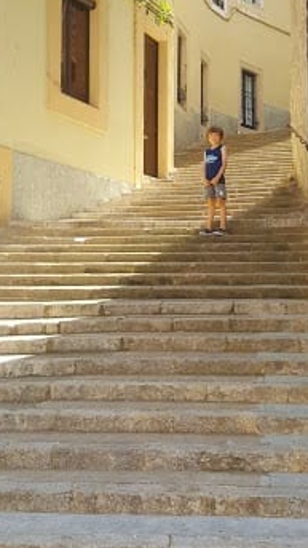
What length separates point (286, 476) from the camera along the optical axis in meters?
4.21

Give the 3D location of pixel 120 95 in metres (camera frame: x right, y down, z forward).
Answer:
(-0.52, -2.78, 12.99)

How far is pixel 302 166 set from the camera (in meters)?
11.0

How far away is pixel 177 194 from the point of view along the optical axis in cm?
1194

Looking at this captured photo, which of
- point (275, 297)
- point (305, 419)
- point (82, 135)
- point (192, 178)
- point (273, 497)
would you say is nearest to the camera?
point (273, 497)

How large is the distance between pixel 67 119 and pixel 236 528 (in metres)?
8.32

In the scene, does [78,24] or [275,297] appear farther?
[78,24]

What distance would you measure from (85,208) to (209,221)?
123 inches

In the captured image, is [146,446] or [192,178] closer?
[146,446]

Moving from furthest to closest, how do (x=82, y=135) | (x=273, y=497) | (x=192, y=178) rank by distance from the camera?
(x=192, y=178) → (x=82, y=135) → (x=273, y=497)

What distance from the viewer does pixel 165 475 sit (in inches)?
168

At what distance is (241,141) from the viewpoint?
1691 cm

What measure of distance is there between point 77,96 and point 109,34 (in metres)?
1.31

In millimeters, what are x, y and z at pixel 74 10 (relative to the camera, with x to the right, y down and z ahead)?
(-1150, -3785, 11910)

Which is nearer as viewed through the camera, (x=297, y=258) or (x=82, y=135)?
(x=297, y=258)

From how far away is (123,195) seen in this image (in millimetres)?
12567

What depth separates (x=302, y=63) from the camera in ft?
34.4

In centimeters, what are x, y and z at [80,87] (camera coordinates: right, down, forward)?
(-107, -271, 1212)

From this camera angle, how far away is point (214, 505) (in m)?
3.92

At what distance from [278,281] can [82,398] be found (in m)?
2.71

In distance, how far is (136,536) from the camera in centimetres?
364

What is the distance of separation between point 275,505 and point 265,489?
5.6 inches

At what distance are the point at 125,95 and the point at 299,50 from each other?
3.25 meters
